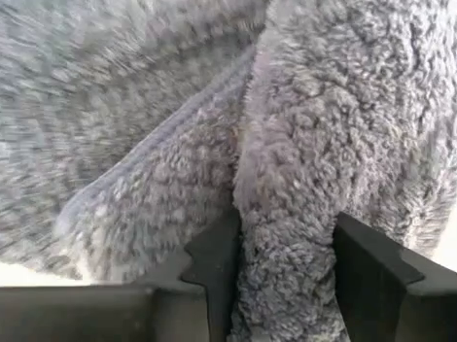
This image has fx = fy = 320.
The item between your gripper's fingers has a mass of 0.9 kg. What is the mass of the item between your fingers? 0.9 kg
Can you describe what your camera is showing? A fluffy grey towel lies bunched up between two dark gripper fingers, with a pale surface showing at the edges.
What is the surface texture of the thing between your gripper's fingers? fluffy and nubby
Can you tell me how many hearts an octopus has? three
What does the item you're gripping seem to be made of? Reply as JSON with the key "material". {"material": "fabric"}
